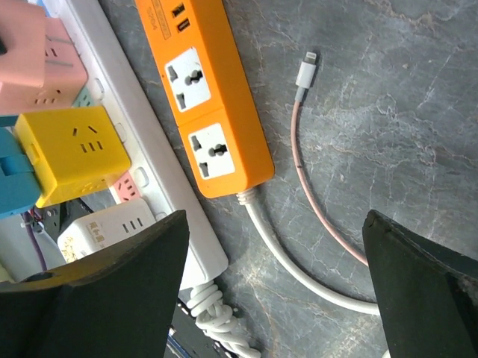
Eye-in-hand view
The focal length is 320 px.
Picture a shutter sliding up over the image from the bottom. Which gets covered first: the yellow cube adapter at (68,141) or the orange power strip? -> the yellow cube adapter
If I crop the image to keep only what lies left of the gripper, will the white adapter at (101,229) still be in the crop? -> yes
Taking rightward in the camera view as positive, is the sideways position of the orange power strip minus that of the gripper negative or positive? -> negative
If something struck the white adapter at (101,229) on its right as seen in the photo, would the white adapter at (101,229) move toward the edge or the middle of the frame? -> the edge
Which way, left or right in the camera view, would the orange power strip need to slide to close the horizontal gap with the yellow cube adapter at (68,141)? -> left
Suppose someone pokes the yellow cube adapter at (68,141) so it slides right in the picture; does it go away from the centre or toward the centre of the frame? -> toward the centre
